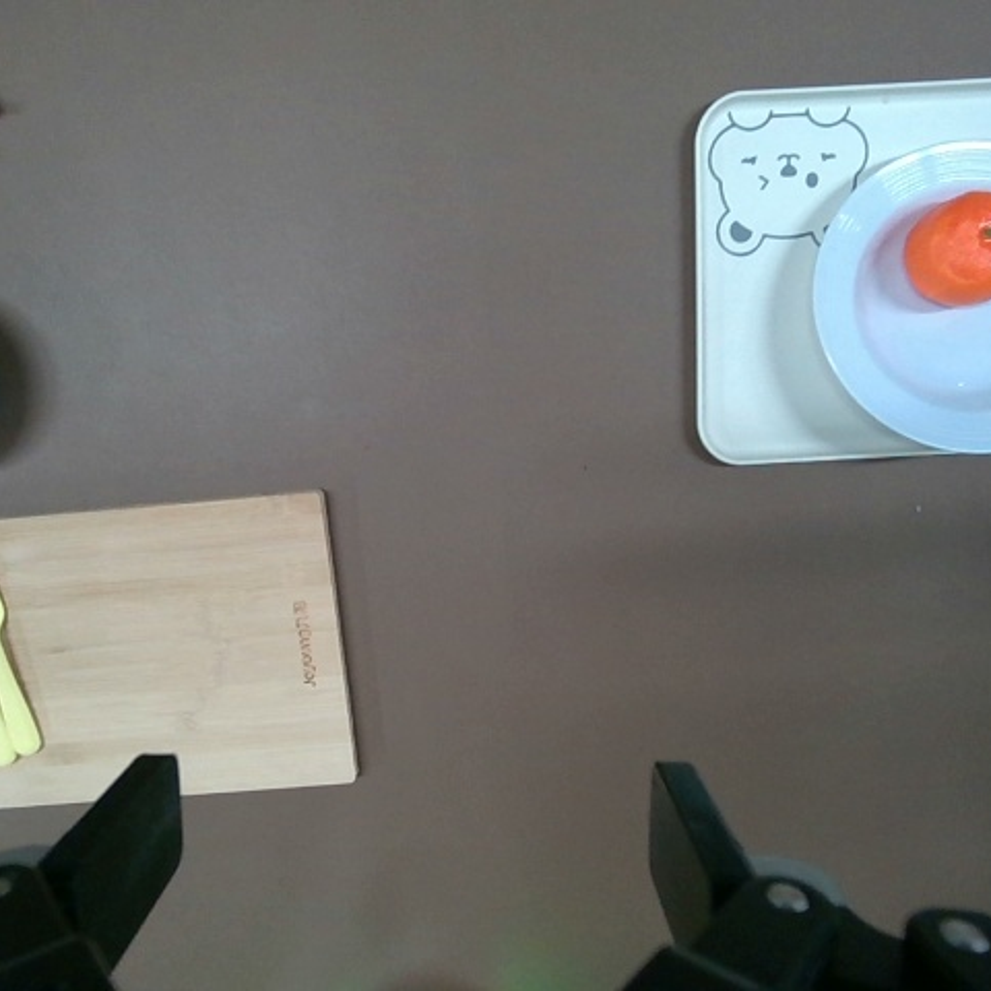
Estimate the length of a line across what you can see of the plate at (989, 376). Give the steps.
Real size ≈ 22.5 cm
Edge pixels: (967, 141), (967, 451)
Apparent size = 451 - 141 = 310 px
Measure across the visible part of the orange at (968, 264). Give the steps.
Real size ≈ 7.4 cm
Edge pixels: (968, 193), (968, 304)
Apparent size = 304 - 193 = 111 px
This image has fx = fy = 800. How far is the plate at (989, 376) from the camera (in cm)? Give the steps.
Distance from the camera = focal length × real size / apparent size = 800 × 22.5 / 310 = 58.1 cm
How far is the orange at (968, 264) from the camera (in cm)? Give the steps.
Distance from the camera = focal length × real size / apparent size = 800 × 7.4 / 111 = 53.3 cm
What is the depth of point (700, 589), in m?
0.632
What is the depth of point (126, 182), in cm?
58.1
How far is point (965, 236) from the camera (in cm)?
53.0
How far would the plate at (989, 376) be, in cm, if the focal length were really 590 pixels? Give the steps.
Distance from the camera = focal length × real size / apparent size = 590 × 22.5 / 310 = 42.8 cm
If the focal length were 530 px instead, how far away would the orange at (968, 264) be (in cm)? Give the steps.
Distance from the camera = focal length × real size / apparent size = 530 × 7.4 / 111 = 35.3 cm
